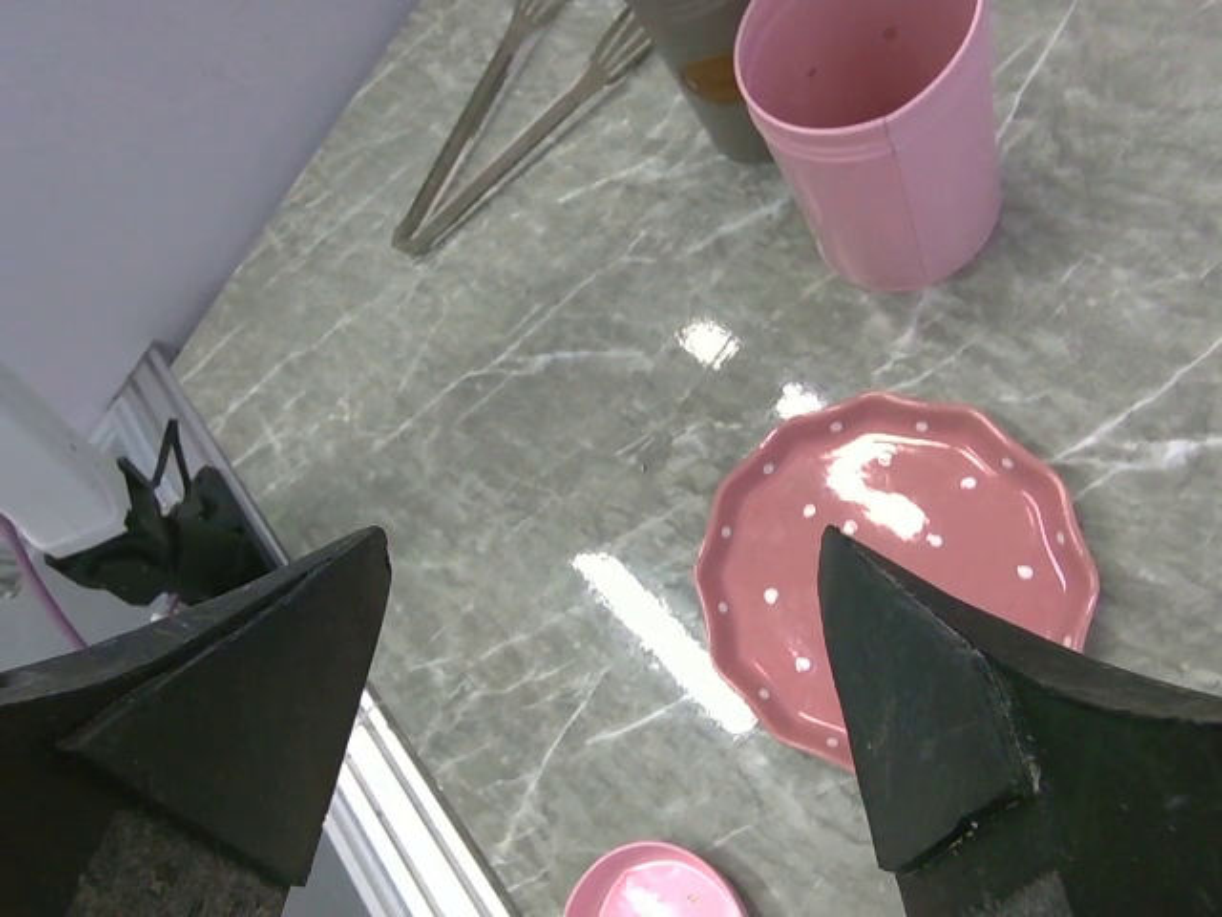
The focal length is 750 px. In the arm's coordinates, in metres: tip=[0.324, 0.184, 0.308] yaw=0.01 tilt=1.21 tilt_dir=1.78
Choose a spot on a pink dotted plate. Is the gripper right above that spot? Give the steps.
Pink dotted plate: pixel (919, 478)
Spot straight below the gripper: (874, 629)
Error right in the image ≈ 0.032 m
Error up in the image ≈ 0.078 m
Image right, in the arm's axes = (cos(yaw), sin(yaw)) = (cos(0.01), sin(0.01)) = (1.000, 0.010)
Image up, in the arm's axes = (-sin(yaw), cos(yaw)) = (-0.010, 1.000)
Move = error right × image right + error up × image up = 0.032 × (1.000, 0.010) + 0.078 × (-0.010, 1.000) = (0.031, 0.078) m
Target = tip + move = (0.324, 0.184) + (0.031, 0.078) = (0.355, 0.262) m
Distance to move = √(0.031² + 0.078²) = 0.084 m
Lined up (within 0.02 m)? 0.084 ≥ 0.02, so no
